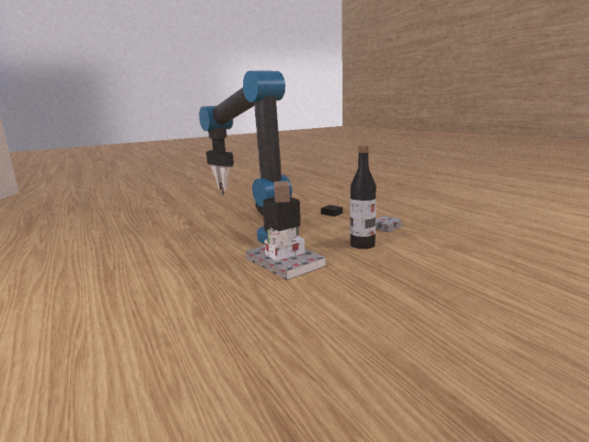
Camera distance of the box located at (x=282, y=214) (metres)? 1.038 metres
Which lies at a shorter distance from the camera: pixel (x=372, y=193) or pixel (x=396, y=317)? pixel (x=396, y=317)
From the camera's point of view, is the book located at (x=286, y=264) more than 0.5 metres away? yes
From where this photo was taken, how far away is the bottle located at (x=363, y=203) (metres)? 1.155 metres
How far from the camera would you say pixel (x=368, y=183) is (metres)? 1.145 metres
